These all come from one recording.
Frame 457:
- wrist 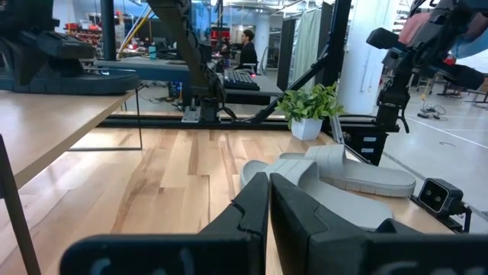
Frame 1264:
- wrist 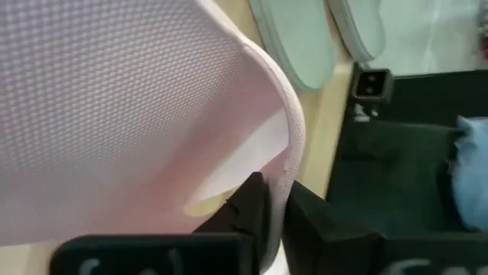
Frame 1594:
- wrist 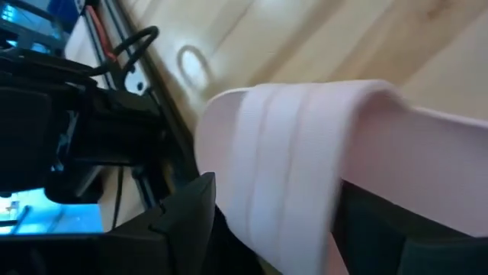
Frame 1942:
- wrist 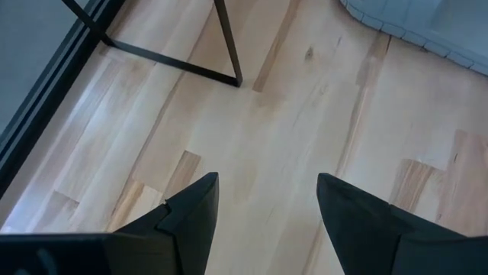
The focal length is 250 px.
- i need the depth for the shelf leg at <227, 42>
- Maybe 224 mm.
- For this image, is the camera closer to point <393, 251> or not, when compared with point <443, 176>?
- yes
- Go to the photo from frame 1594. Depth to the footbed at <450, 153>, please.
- The camera is 124 mm from the footbed at <450, 153>.
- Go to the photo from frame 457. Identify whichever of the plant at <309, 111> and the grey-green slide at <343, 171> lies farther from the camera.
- My answer is the plant.
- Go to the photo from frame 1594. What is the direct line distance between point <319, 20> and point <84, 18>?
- Estimated: 366 mm.
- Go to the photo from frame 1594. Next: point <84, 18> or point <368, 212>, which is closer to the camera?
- Should be point <368, 212>.
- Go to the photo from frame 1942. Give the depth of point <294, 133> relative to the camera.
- 274 mm from the camera.
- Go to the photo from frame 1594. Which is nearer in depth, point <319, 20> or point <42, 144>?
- I'd say point <42, 144>.
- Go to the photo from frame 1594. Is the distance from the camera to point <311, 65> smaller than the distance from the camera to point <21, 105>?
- no
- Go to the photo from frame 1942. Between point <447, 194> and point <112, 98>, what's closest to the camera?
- Point <447, 194>.
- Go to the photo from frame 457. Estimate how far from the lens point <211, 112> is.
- Looks like 726 mm.
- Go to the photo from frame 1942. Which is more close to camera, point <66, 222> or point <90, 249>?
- Should be point <90, 249>.
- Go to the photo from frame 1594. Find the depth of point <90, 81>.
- It's about 178 mm away.
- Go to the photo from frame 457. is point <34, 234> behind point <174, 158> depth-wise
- no
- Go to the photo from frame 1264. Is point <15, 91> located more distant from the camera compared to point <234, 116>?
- no
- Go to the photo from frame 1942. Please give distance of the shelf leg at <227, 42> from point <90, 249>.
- Close to 215 mm.
